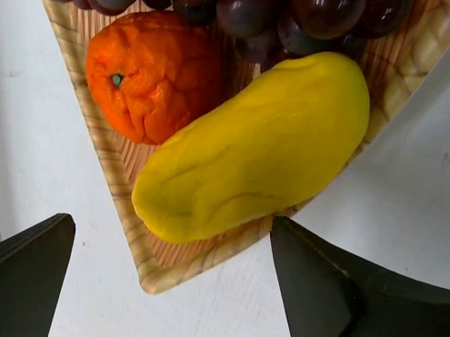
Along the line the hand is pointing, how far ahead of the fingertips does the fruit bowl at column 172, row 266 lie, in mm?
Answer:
6 mm.
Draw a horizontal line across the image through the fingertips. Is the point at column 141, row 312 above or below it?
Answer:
Below.
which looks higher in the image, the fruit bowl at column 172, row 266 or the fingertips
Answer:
The fingertips.
